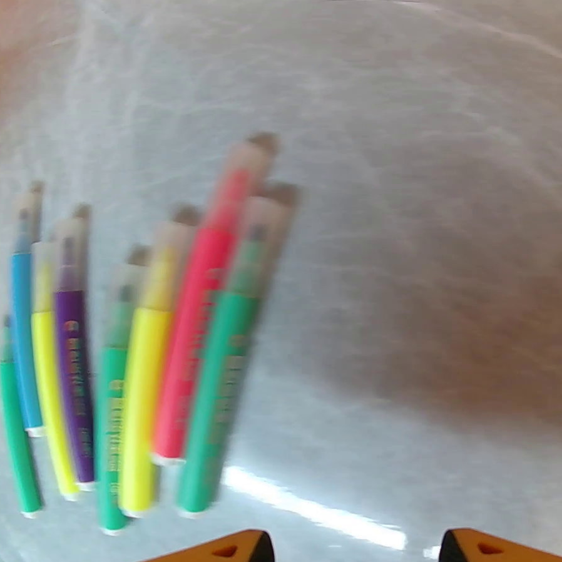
> Taking error as where the robot ended minus where it should be, in image x increasing rightward: if it should be at the yellow pen at pixel (148, 347) but ended at the blue pen at pixel (29, 214), is the error negative or positive?
negative
> A tight bounding box around the blue pen at pixel (29, 214) must grow to also include the green pen at pixel (237, 305). Which side edge has to be pushed outward, the right or left one?
right
> Rotating the picture 90 degrees counterclockwise, which would sit farther left, the blue pen at pixel (29, 214) or the yellow pen at pixel (148, 347)?
the blue pen
> Would the yellow pen at pixel (148, 347) be in the half of this photo touching the neighbouring image if the neighbour went on the left?
yes
